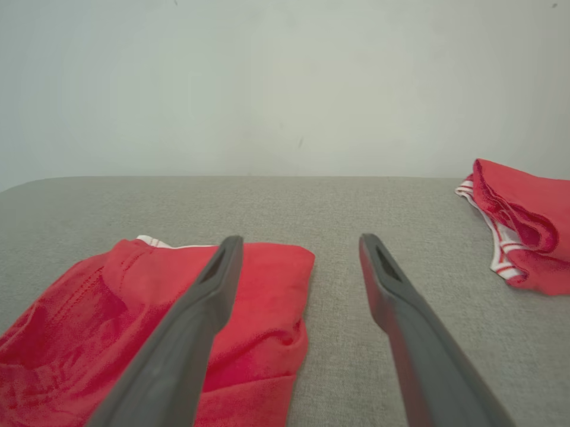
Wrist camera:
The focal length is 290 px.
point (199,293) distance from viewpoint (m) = 0.082
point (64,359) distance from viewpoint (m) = 0.155
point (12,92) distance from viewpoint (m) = 0.668
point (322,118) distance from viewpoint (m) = 0.541
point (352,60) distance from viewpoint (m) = 0.482
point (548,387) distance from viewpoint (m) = 0.151
